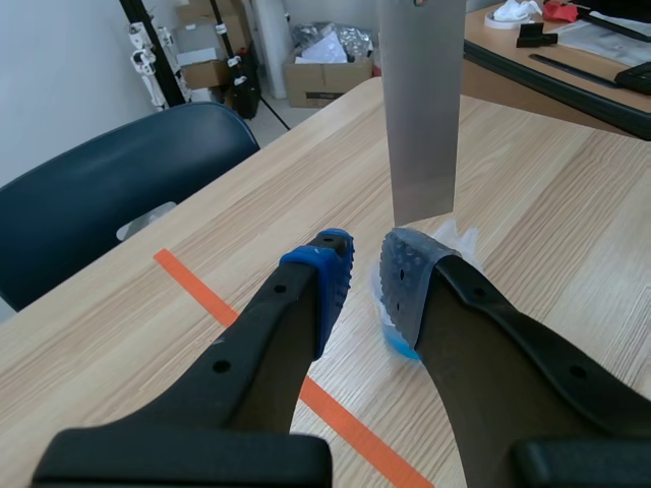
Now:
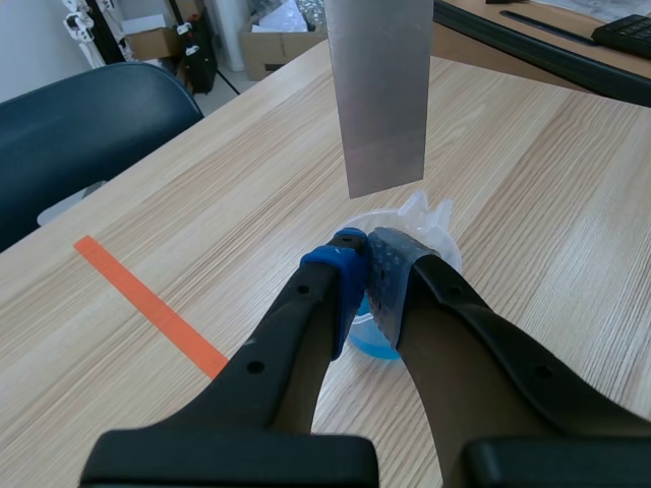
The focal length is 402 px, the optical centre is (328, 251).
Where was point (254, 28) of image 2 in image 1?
[297, 60]
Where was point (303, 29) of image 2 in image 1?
[343, 60]
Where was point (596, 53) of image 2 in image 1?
[618, 95]
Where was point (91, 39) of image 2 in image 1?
[152, 72]
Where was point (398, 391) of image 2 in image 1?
[429, 387]
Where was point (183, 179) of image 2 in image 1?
[244, 203]
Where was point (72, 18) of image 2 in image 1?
[138, 55]
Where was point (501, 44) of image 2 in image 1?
[530, 84]
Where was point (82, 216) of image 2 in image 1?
[159, 232]
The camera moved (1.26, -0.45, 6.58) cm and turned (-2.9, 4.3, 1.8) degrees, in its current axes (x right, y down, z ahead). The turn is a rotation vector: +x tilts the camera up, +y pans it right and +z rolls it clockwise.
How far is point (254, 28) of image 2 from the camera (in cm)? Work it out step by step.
Same point in image 1: (297, 60)
Lens distortion: small
Corrected for the turn = (297, 60) rotated by (2.9, -4.3, -1.8) degrees = (259, 34)
Shift in y = 34 − 28 = 6 px, too small to triangulate
Depth by eye ≈ 197.8 cm
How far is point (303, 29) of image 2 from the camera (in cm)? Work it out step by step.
Same point in image 1: (343, 60)
Lens distortion: small
Corrected for the turn = (343, 60) rotated by (2.9, -4.3, -1.8) degrees = (306, 34)
Shift in y = 34 − 29 = 5 px, too small to triangulate
Depth by eye ≈ 194.0 cm
